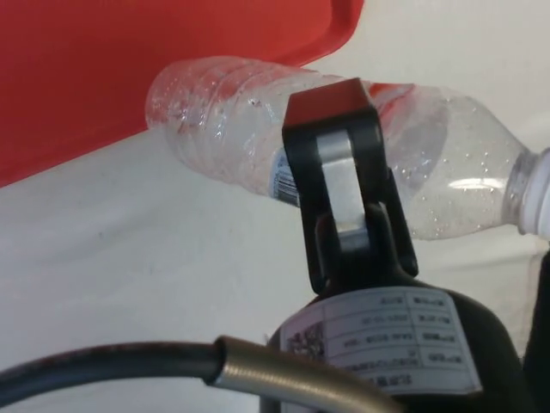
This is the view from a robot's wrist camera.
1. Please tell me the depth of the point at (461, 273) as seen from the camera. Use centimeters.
Roughly 76.5 cm from the viewpoint.
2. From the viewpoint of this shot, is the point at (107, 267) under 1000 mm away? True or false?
true
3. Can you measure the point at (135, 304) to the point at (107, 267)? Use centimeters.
I get 7.3 cm.
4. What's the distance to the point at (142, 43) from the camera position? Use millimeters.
The point at (142, 43) sits about 404 mm away.
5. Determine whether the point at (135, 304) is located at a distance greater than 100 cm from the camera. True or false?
false
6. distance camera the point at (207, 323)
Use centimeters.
Estimated at 67.6 cm.
